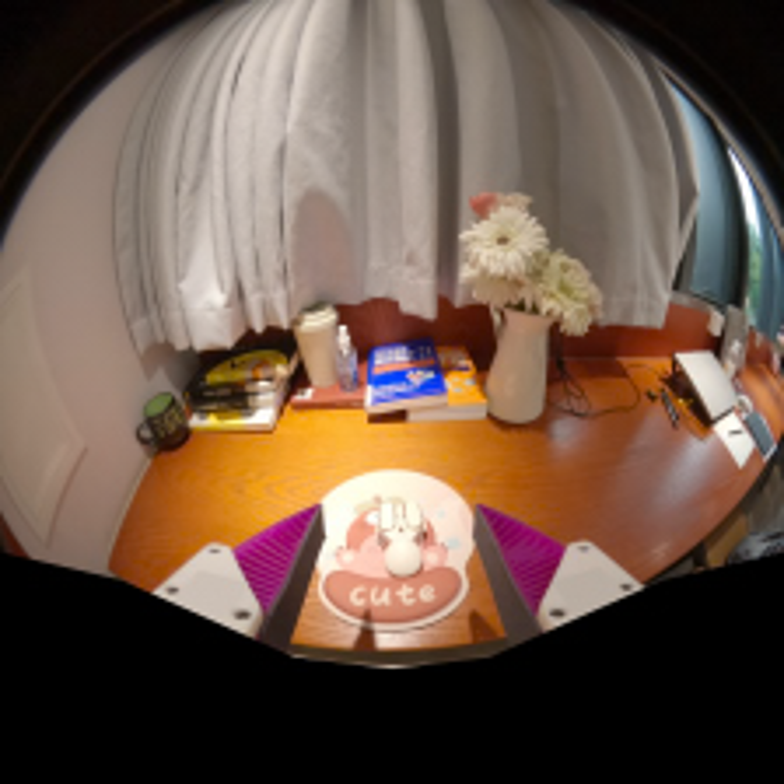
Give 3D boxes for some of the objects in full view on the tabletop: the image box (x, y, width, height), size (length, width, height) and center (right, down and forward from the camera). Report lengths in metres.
pink cartoon placemat: [315, 469, 161, 161]; [0.241, 0.204, 0.040]; [0.004, 0.186, 0.358] m

